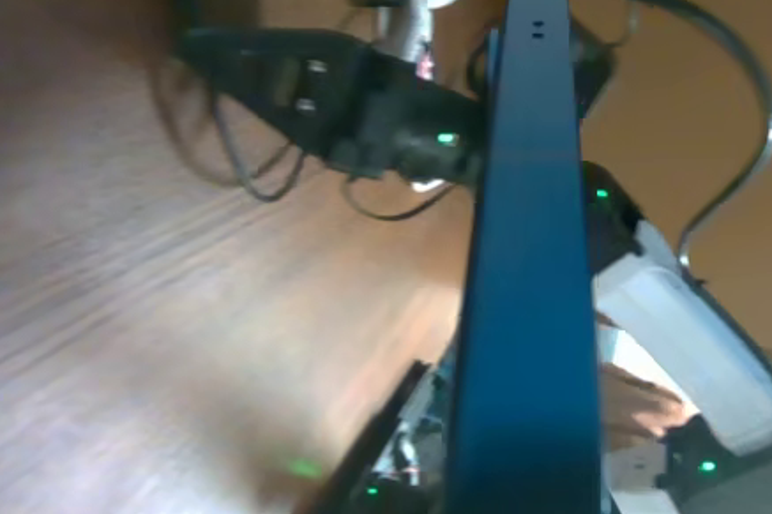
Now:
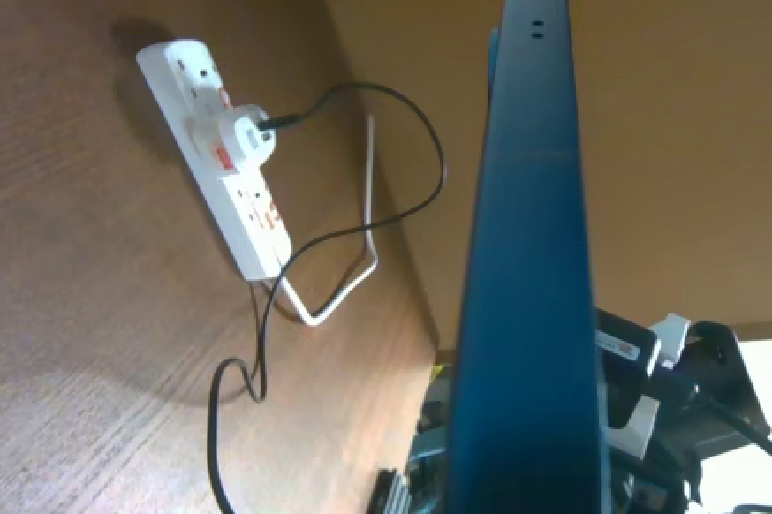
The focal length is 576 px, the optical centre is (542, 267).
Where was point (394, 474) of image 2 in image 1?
[427, 369]
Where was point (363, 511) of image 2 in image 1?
[392, 389]
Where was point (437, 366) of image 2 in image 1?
hidden
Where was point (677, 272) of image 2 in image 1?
[751, 283]
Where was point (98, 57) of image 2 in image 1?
out of view
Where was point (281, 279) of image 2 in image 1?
hidden
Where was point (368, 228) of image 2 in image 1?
hidden
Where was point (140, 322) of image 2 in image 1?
hidden
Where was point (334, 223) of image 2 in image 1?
hidden
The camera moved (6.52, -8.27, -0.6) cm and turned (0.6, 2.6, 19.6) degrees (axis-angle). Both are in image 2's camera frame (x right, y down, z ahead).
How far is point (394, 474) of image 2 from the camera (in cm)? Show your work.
Same point in image 1: (427, 369)
Lens distortion: small
Corrected for the turn = (427, 369) rotated by (-0.6, -2.6, -19.6) degrees = (442, 414)
Parallax in y = 414 - 474 = -60 px
Pixels from centre = 414 - 267 = 147 px
Depth = (focal length * move down - pixels from centre * move ahead) / parallax = (576 * (-8.27) - 147 * (-0.6)) / (-60) = (-4763.52 - (-88.2)) / (-60) = -4675.32 / (-60) = 77.9 cm
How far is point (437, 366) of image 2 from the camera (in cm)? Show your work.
Same point in image 1: hidden, so can't triangulate
Estimated depth: about 103.7 cm
